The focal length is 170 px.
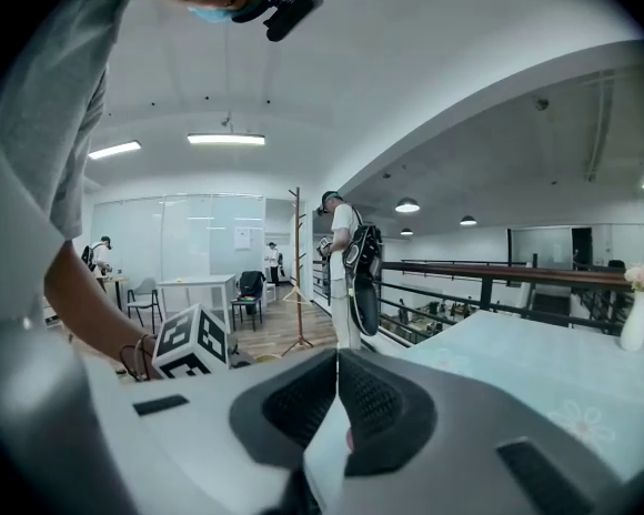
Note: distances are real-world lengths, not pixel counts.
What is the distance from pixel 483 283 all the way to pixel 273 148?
13.082ft

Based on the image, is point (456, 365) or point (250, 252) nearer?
point (456, 365)

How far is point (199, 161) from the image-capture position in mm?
2822

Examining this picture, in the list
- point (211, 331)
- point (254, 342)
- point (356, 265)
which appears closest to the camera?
point (211, 331)

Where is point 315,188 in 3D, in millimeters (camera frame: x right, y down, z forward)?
(-151, -1554, 3630)

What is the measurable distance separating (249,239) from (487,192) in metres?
6.71

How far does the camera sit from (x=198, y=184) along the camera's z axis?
2.88 metres

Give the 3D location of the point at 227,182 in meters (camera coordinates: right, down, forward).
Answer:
(-1.943, -1.527, 3.081)

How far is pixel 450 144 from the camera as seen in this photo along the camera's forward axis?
7.991 feet

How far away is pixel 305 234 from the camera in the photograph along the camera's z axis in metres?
3.66

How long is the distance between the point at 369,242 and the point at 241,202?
2.96m

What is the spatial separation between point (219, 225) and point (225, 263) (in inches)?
29.62

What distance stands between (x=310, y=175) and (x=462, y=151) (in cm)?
340.5

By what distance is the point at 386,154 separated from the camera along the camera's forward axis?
1513 mm

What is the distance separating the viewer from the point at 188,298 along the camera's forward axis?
2587mm

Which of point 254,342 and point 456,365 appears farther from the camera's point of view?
point 254,342

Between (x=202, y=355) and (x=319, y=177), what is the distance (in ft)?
12.50

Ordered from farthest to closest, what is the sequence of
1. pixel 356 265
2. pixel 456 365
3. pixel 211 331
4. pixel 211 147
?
1. pixel 211 147
2. pixel 356 265
3. pixel 456 365
4. pixel 211 331

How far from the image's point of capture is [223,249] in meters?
3.09

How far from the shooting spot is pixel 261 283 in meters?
2.52

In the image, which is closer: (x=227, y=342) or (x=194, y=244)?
(x=227, y=342)

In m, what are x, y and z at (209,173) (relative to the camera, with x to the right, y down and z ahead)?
(-2.303, -1.706, 2.936)

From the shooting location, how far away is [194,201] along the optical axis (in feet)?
9.45
